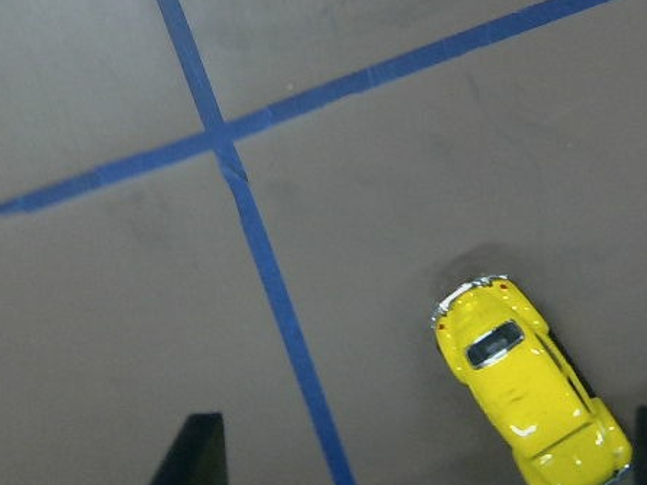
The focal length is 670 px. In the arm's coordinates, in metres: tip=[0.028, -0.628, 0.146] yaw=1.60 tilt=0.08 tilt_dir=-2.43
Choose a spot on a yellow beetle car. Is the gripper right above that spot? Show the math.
Yellow beetle car: at (570, 449)
Going straight down, the gripper lands at: (420, 294)
Offset right in the picture ~ 0.063 m
Offset up in the picture ~ -0.060 m
Picture right, in the arm's axes = (cos(yaw), sin(yaw)) = (cos(1.60), sin(1.60)) = (-0.029, 1.000)
Picture up, in the arm's axes = (-sin(yaw), cos(yaw)) = (-1.000, -0.029)
Move = offset right * picture right + offset up * picture up = 0.063 * (-0.029, 1.000) + (-0.060) * (-1.000, -0.029) = (0.058, 0.065) m
Goal = tip + move = (0.028, -0.628) + (0.058, 0.065) = (0.086, -0.563) m
Distance to move = sqrt(0.058**2 + 0.065**2) = 0.087 m
Lined up (within 0.02 m)? 0.087 >= 0.02, so no
